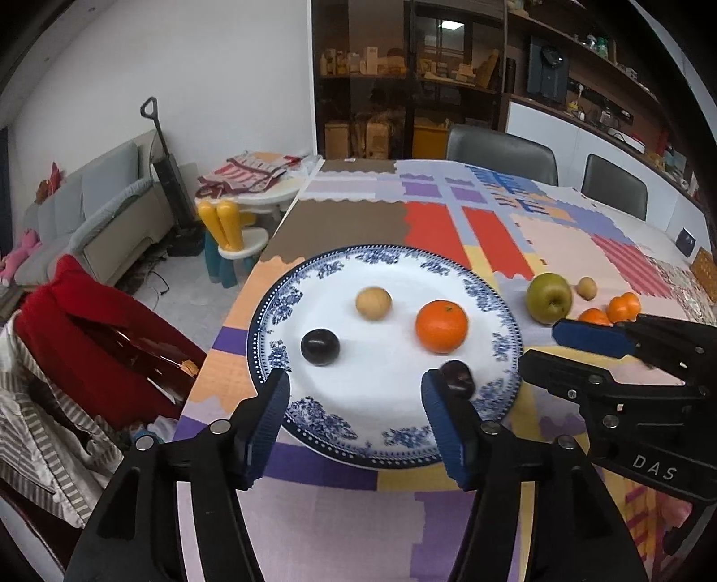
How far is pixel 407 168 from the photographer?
54.3 cm

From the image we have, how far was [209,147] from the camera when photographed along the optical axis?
1342 mm

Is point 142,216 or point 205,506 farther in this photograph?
point 142,216

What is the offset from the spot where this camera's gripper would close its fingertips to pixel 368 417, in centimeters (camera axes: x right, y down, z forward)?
(0.8, 3.6, 3.3)

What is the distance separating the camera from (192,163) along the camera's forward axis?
1414 mm

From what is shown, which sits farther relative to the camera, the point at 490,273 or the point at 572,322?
the point at 490,273

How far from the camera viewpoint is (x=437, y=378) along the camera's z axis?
108 mm

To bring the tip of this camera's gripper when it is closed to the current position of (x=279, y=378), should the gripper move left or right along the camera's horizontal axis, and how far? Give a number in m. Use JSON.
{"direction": "left", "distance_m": 0.031}

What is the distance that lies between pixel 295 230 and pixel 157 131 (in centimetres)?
174.5

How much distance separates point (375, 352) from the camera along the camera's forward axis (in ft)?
0.67

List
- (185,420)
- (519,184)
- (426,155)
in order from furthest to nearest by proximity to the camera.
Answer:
(426,155)
(519,184)
(185,420)

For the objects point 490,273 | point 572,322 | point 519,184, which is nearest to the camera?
point 572,322

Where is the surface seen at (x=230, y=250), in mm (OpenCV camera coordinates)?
(-573, -251, 1159)

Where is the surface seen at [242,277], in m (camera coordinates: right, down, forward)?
(-0.609, -0.148, 1.401)

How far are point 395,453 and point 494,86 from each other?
54.21 inches

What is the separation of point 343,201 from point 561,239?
0.36 m

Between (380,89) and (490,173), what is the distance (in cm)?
86.9

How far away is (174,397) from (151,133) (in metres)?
1.81

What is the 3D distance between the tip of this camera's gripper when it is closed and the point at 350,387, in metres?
0.06

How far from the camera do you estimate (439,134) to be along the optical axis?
3.360 feet

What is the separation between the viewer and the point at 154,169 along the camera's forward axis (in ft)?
4.19

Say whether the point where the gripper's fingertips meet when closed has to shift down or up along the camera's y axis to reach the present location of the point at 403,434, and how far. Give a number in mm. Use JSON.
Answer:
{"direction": "down", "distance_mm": 43}

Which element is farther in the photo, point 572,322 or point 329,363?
point 329,363

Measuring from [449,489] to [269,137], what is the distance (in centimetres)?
170.0

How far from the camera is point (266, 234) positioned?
123.4 cm

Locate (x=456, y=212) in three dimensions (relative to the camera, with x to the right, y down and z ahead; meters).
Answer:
(0.155, -0.141, 0.384)

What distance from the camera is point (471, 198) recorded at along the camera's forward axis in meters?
0.43
